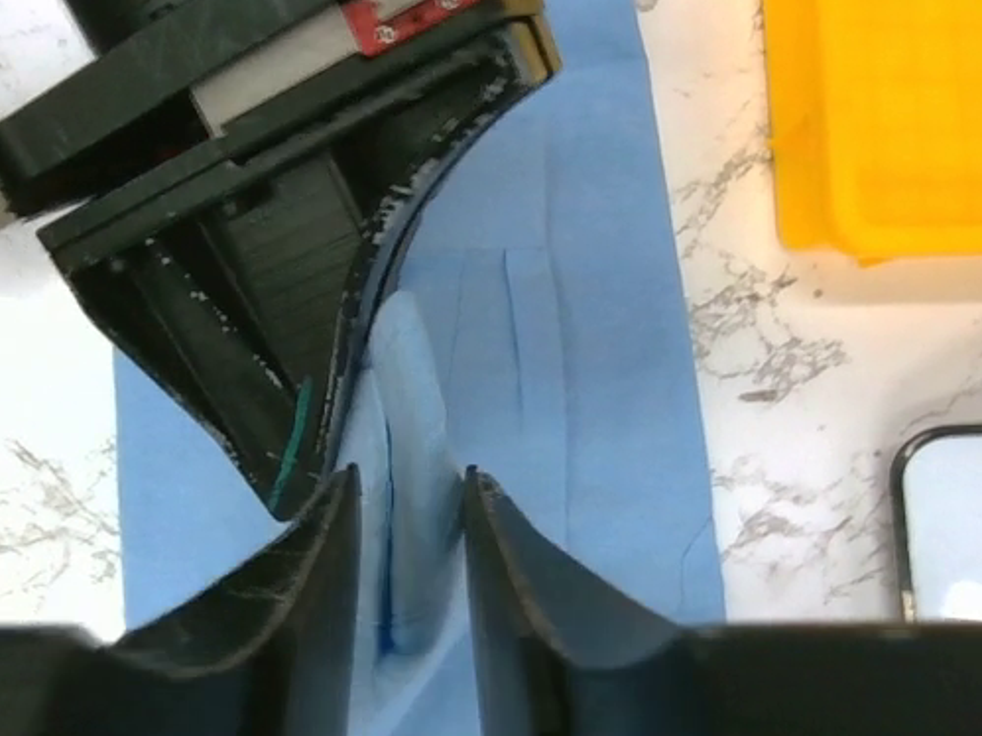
Moving the yellow tray located at x=908, y=65 away from the photo's centre by pulling: which side is the puller on, right or left?
A. right B. left
Answer: A. right
Does the yellow tray located at x=908, y=65 come before or after the image centre in a right-to-left scan?
A. after B. before
Answer: B. before
